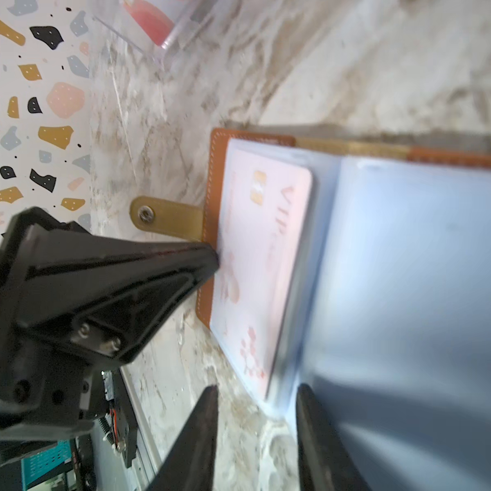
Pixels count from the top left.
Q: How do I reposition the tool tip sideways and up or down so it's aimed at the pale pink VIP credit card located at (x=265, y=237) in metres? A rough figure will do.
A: 0.00 m right / 0.04 m up
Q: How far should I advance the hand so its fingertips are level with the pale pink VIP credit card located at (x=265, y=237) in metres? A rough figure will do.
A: 0.03 m
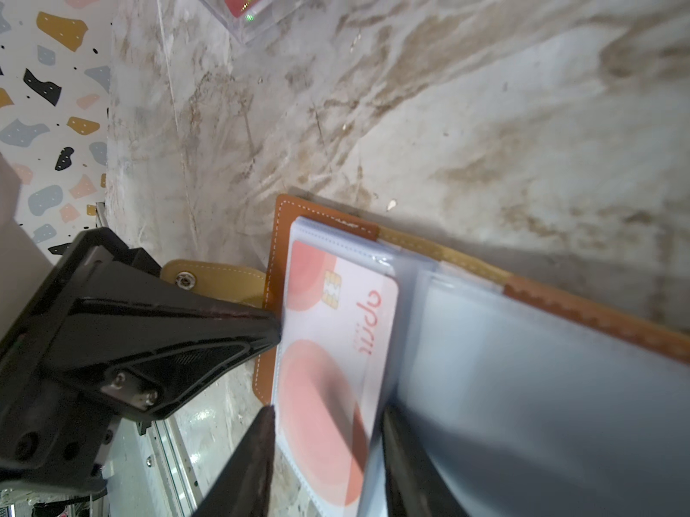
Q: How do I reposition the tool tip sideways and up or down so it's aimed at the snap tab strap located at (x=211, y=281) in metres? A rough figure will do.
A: 0.06 m left / 0.01 m up
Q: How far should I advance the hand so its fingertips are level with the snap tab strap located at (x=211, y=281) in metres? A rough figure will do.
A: 0.06 m
